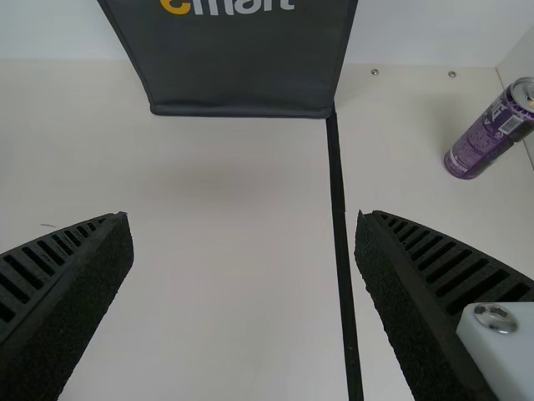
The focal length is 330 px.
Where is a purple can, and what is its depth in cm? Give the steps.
Location: (506, 121)
Edge pixels: (482, 115), (511, 145)
Size in pixels = sqrt((511 - 482)**2 + (145 - 115)**2) = 42 px
Physical size ~ 5.1 cm
Depth = focal length * physical size / size in pixels = 330 * 5.1 / 42 = 40.1 cm
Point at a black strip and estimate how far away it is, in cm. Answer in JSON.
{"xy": [335, 154], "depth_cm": 51.3}
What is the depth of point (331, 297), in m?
0.42
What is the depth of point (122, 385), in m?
0.37
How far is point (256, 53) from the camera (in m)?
0.43
